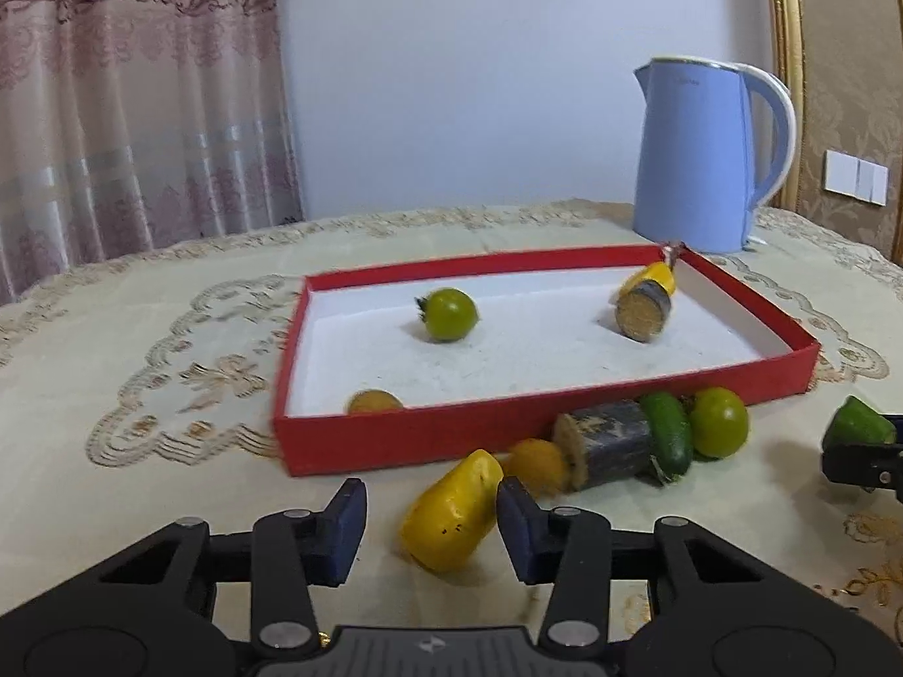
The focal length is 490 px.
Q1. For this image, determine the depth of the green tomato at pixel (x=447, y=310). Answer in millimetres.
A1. about 306 millimetres

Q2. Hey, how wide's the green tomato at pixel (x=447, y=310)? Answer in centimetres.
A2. about 3.5 centimetres

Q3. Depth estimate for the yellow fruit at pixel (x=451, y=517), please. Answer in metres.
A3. about 0.148 metres

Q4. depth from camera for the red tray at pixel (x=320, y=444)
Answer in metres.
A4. about 0.211 metres

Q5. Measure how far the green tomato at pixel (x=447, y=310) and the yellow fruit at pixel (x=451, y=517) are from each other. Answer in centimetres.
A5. about 17.9 centimetres

